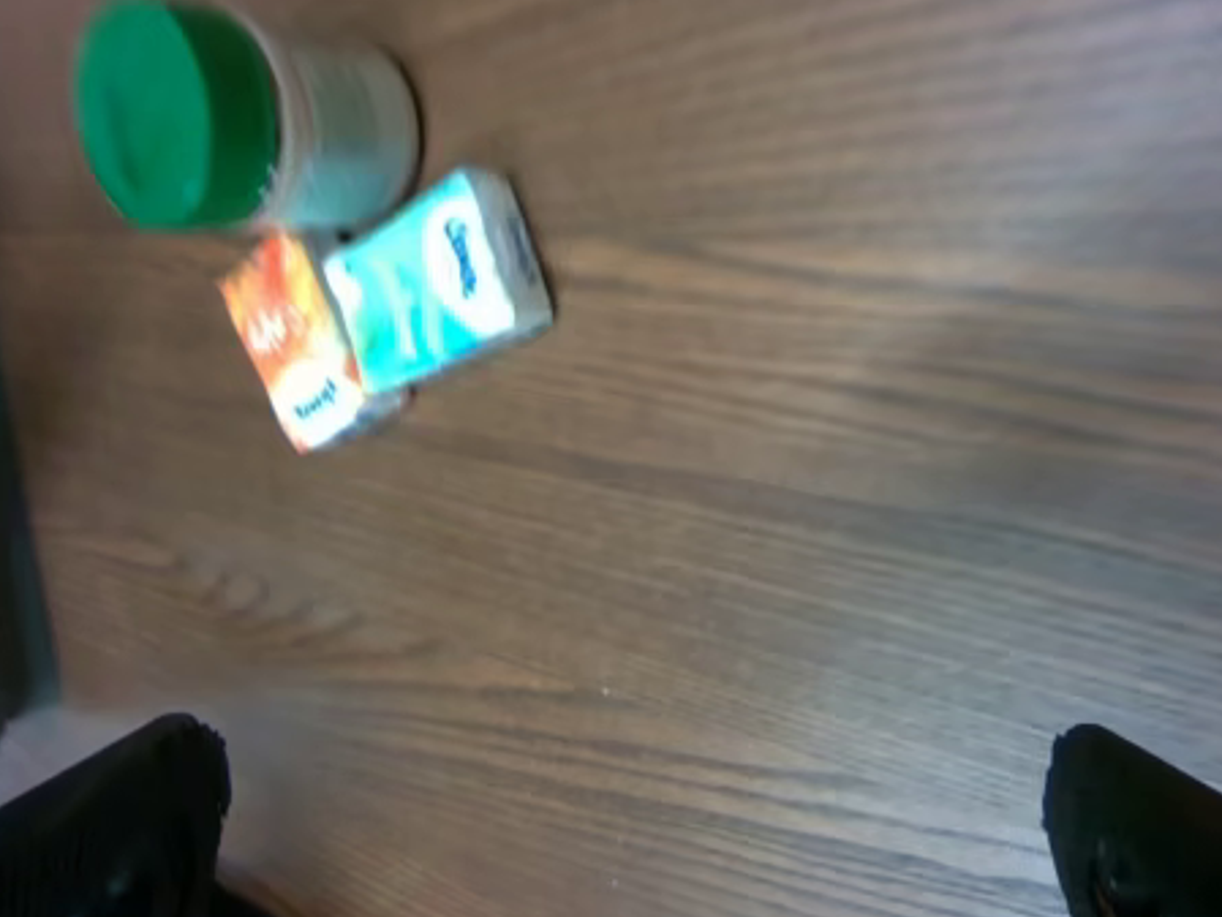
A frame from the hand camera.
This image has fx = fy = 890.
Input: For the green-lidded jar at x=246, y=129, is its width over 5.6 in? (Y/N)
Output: N
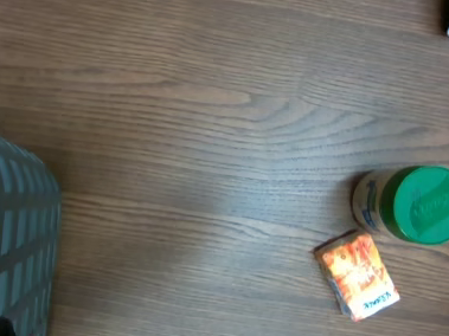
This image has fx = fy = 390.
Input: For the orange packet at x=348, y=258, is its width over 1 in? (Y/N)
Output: Y
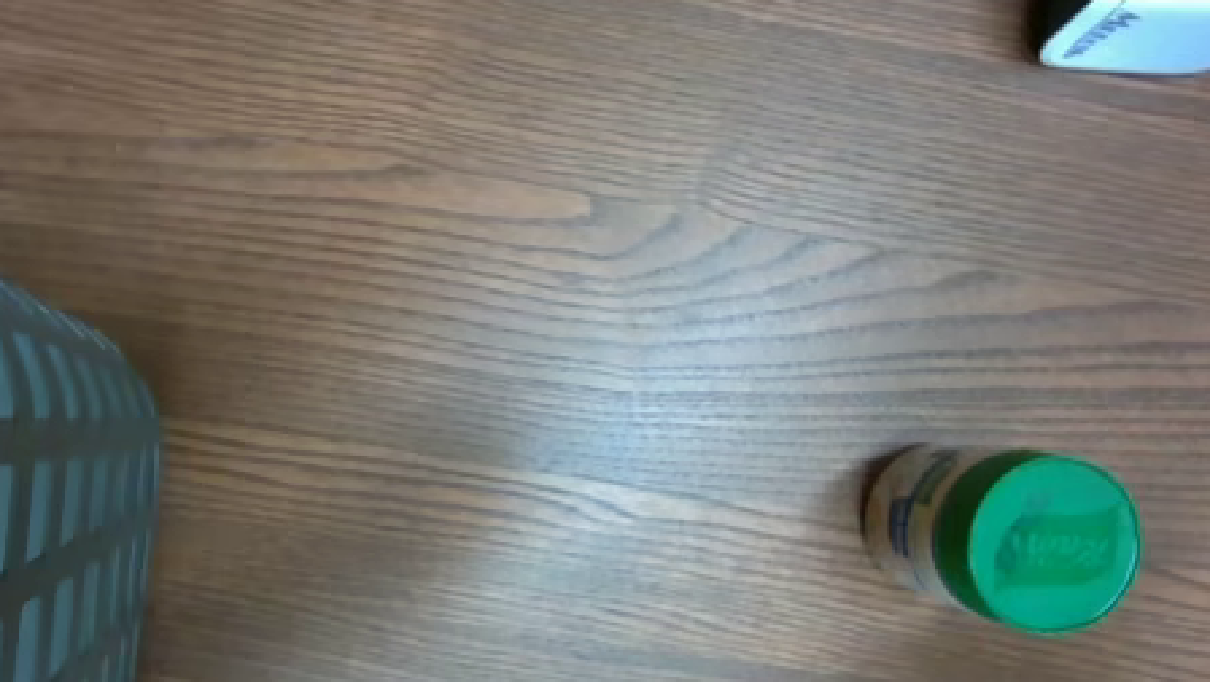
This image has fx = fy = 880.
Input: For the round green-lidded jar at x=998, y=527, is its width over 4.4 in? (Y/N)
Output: N
